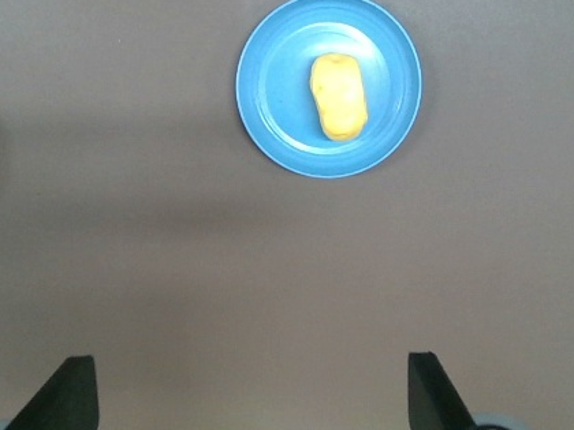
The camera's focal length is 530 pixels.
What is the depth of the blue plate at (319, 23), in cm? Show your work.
True span ~ 19.8 cm
Opposite edges: (263, 150), (394, 19)
Span in pixels = sqrt((394 - 263)**2 + (150 - 19)**2) = 185 px
Depth = focal length * true span / span in pixels = 530 * 19.8 / 185 = 56.7 cm
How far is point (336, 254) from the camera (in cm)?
62.9
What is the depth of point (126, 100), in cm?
60.1
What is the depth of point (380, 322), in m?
0.645
